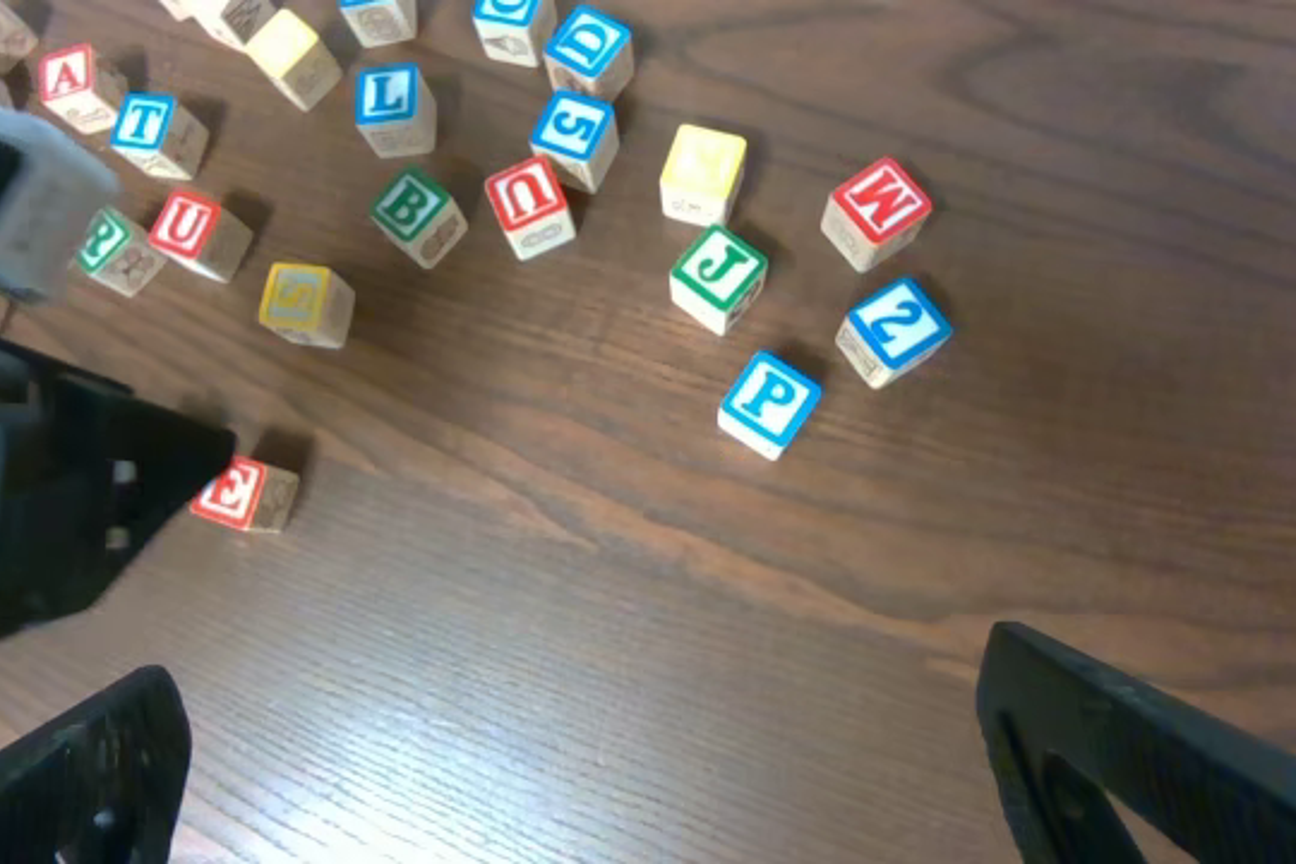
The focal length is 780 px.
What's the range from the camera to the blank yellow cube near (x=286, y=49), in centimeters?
Seen from the camera, the blank yellow cube near (x=286, y=49) lies at a depth of 38 centimetres.
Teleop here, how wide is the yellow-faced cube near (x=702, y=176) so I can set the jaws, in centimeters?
The yellow-faced cube near (x=702, y=176) measures 3 centimetres across.
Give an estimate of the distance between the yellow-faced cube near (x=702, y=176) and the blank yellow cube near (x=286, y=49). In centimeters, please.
Measured point to point, the yellow-faced cube near (x=702, y=176) and the blank yellow cube near (x=286, y=49) are 22 centimetres apart.
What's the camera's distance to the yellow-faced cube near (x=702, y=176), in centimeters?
The camera depth at the yellow-faced cube near (x=702, y=176) is 33 centimetres.
